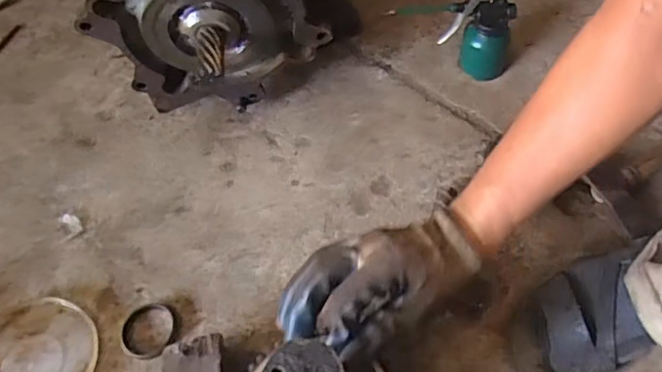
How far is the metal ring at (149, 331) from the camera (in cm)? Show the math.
Endpoints: (148, 303), (148, 360)
Physical span ~ 5.5 cm
Apparent span = 360 - 303 = 57 px
Focal length ~ 560 px
Distance = focal length * physical span / apparent span = 560 * 5.5 / 57 = 54.0 cm
